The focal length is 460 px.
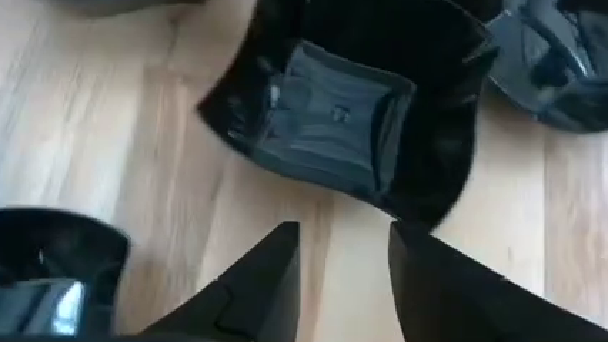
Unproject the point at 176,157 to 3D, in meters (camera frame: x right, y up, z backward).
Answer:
(-0.049, 0.005, -0.176)

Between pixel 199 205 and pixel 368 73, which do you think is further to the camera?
pixel 368 73

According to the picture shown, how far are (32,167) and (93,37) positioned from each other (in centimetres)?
5.8

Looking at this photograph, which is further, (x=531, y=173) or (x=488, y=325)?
(x=531, y=173)

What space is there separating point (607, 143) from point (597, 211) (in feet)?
0.115

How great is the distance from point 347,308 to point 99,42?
0.470 feet

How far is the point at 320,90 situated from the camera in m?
0.193

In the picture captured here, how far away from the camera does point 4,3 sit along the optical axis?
18.4cm

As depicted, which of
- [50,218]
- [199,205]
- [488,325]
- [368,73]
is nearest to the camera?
[488,325]

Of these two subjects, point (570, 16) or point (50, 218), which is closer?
point (50, 218)

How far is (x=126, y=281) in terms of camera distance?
160 mm

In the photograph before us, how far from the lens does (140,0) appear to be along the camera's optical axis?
18.4 cm

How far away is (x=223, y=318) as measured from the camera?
63mm

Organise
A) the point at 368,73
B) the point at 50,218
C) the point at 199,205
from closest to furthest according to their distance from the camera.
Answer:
the point at 50,218 → the point at 199,205 → the point at 368,73

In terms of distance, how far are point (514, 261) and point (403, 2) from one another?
4.45 inches

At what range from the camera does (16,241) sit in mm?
127

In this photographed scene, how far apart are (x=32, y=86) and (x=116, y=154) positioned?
0.141ft

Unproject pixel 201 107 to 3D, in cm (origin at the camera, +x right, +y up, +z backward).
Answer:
(-3.2, 2.0, -14.6)

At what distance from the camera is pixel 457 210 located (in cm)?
18.9

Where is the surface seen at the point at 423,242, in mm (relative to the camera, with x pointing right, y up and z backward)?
(24, -14, -92)

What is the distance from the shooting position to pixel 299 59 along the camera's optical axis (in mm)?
196

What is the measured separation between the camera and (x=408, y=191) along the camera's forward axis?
0.172m

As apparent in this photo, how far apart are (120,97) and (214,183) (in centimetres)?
5.1
